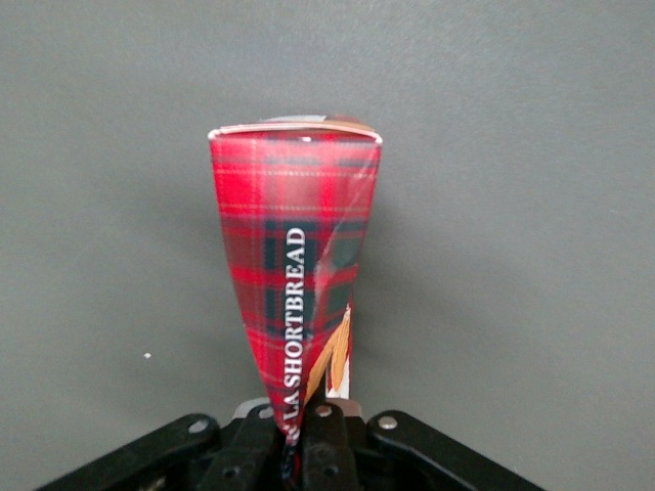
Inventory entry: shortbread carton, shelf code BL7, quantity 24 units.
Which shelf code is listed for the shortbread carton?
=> The shelf code listed for the shortbread carton is BL7.
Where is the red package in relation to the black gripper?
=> The lower end of the red package is between the black gripper's jaws.
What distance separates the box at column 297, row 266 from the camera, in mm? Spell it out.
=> Ninety-five millimetres
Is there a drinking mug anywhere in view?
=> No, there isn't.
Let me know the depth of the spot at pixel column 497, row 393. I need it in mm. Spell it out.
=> Two hundred thirty-two millimetres
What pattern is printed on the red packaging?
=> Plaid
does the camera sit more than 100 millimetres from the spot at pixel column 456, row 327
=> Yes
